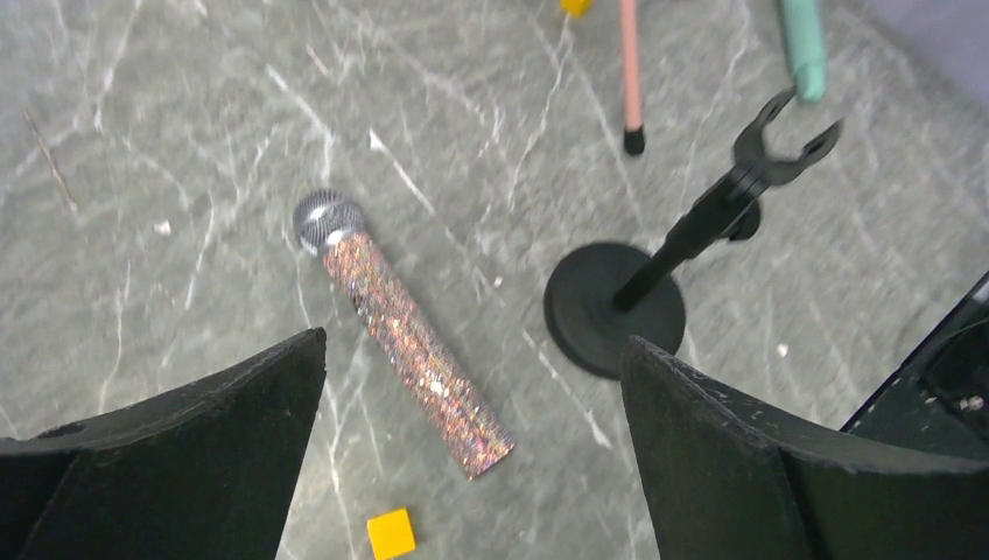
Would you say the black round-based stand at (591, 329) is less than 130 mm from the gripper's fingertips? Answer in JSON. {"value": false}
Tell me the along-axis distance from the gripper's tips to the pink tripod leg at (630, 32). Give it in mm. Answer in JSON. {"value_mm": 327}
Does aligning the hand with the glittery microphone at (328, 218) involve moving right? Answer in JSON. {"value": false}
